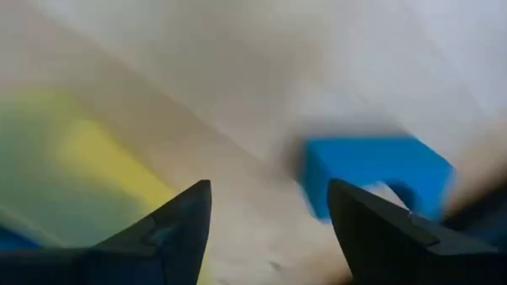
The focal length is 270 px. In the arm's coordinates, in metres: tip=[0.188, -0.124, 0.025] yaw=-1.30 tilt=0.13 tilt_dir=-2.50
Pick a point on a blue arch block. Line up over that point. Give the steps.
Blue arch block: pixel (377, 171)
Going straight down, the gripper lands at: (258, 151)
Gap right in the image ≈ 0.056 m
Gap up in the image ≈ -0.002 m
Image right, in the arm's axes = (cos(yaw), sin(yaw)) = (cos(-1.30), sin(-1.30)) = (0.267, -0.964)
Image up, in the arm's axes = (-sin(yaw), cos(yaw)) = (0.964, 0.267)
Move = gap right × image right + gap up × image up = 0.056 × (0.267, -0.964) + (-0.002) × (0.964, 0.267) = (0.013, -0.055) m
Target = tip + move = (0.188, -0.124) + (0.013, -0.055) = (0.201, -0.179) m
Length of the move = √(0.013² + (-0.055)²) = 0.057 m
Lined up already (within 0.02 m)? 0.057 ≥ 0.02, so no
